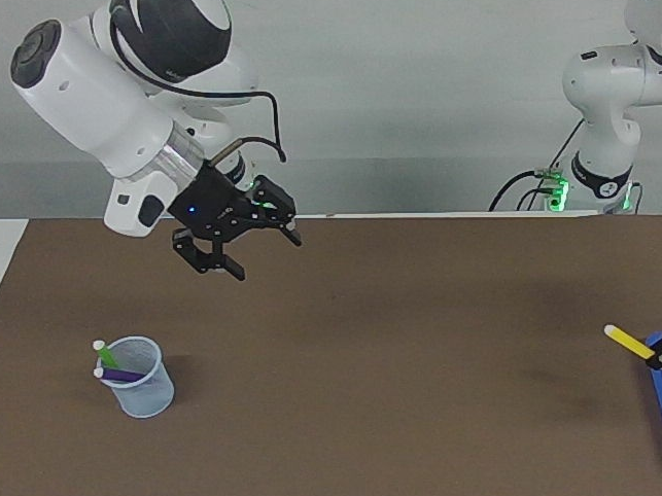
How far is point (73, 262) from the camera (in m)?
1.163
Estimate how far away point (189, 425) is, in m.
0.971
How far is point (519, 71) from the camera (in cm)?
169.1
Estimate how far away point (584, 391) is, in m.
1.020
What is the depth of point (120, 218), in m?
0.657
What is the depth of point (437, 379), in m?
1.032
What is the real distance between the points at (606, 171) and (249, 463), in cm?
89.6
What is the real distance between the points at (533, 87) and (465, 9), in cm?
30.0
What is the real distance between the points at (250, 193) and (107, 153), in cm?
16.1
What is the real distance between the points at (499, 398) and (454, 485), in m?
0.167
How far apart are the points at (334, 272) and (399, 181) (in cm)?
90.2
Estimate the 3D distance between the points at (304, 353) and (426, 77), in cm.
99.3
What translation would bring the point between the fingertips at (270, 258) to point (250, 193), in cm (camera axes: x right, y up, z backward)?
-0.3, 6.5, 8.8
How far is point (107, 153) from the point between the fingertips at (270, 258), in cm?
24.7
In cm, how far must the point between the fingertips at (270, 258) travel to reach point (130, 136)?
24.8
